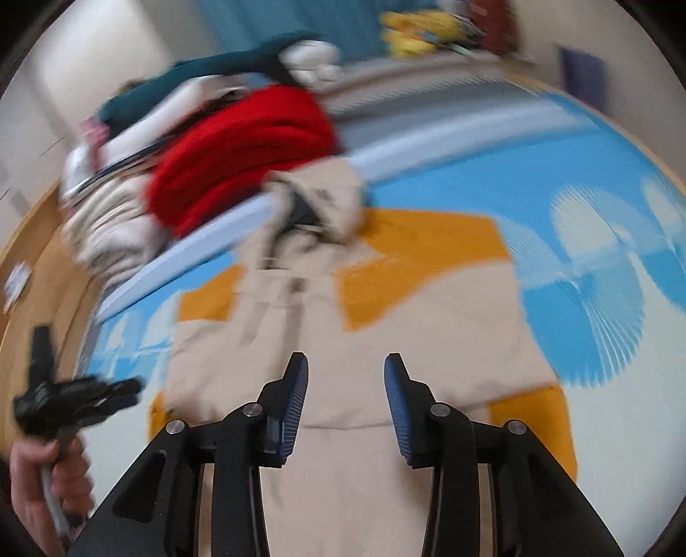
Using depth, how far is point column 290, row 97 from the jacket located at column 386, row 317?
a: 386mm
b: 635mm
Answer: b
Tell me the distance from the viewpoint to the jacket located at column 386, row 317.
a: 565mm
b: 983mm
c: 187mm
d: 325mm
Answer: d
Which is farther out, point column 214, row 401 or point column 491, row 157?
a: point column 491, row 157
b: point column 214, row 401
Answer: a
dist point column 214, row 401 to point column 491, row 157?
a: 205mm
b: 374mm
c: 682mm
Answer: c
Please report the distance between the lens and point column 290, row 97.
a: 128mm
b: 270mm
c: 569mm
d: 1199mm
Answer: c
